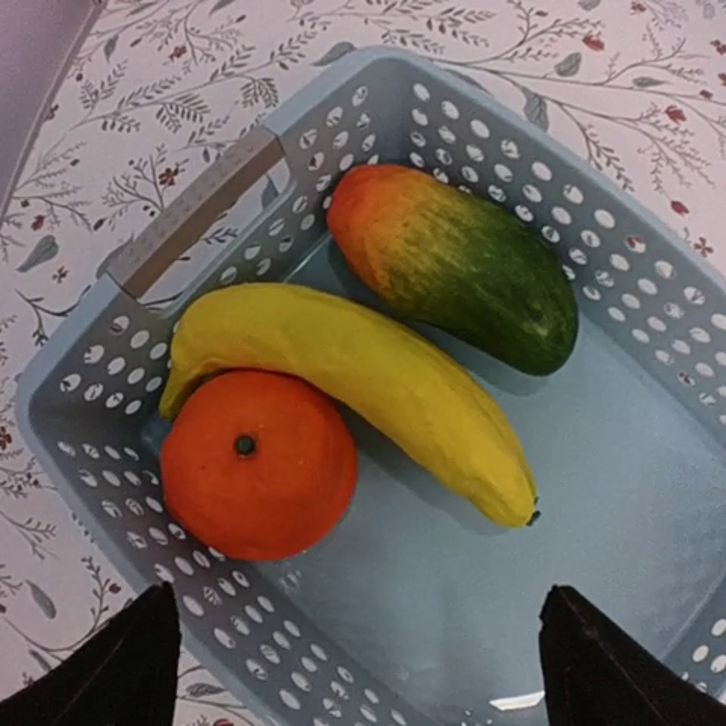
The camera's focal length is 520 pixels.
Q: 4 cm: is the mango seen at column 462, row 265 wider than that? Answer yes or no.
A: Yes.
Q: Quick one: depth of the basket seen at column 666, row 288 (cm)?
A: The estimated depth of the basket seen at column 666, row 288 from the camera is 17.3 cm.
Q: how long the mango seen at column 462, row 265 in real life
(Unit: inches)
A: Taking its longest dimension, the mango seen at column 462, row 265 measures about 4.4 in.
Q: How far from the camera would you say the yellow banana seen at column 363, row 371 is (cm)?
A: The yellow banana seen at column 363, row 371 has a depth from the camera of 17.1 cm.
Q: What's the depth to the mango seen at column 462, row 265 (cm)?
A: The mango seen at column 462, row 265 sits 19.2 cm from the camera.
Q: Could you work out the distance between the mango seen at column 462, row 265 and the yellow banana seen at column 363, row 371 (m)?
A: distance from the mango seen at column 462, row 265 to the yellow banana seen at column 363, row 371 is roughly 0.059 m
